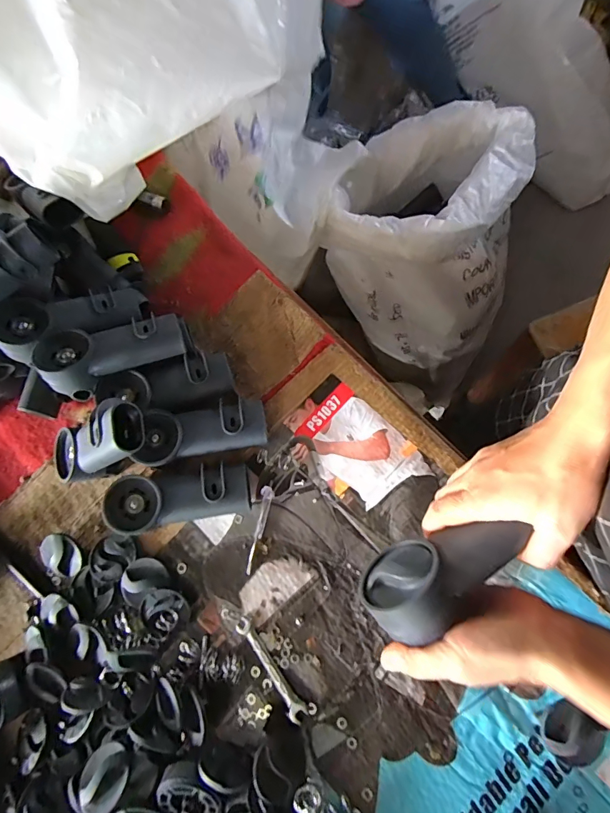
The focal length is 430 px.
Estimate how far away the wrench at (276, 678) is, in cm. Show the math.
Edge pixels: (237, 623), (304, 720)
Real size parallel to the image plane ≈ 13.1 cm
Apparent size = √((304 - 237)² + (720 - 623)²) = 118 px
Distance from the camera = focal length × real size / apparent size = 430 × 13.1 / 118 = 47.7 cm
